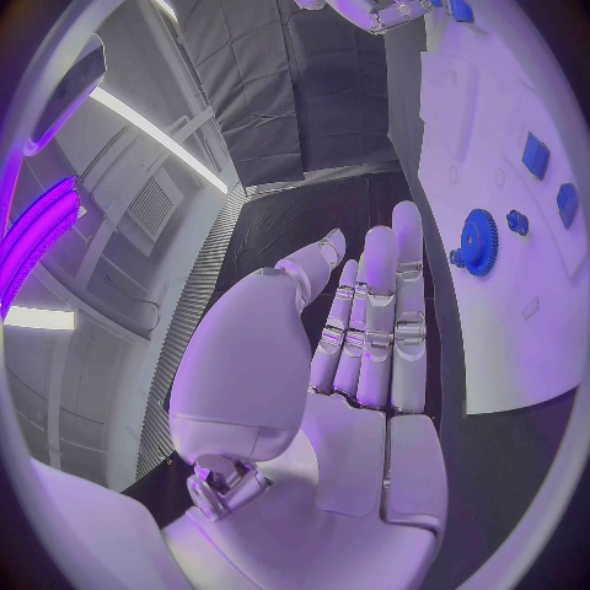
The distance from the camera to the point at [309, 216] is 1.0 metres.
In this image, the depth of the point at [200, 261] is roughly 1.4 metres.
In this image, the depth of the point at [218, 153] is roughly 2.1 metres.
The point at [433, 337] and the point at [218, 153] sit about 3.1 metres from each other.
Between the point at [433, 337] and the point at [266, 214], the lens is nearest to the point at [433, 337].
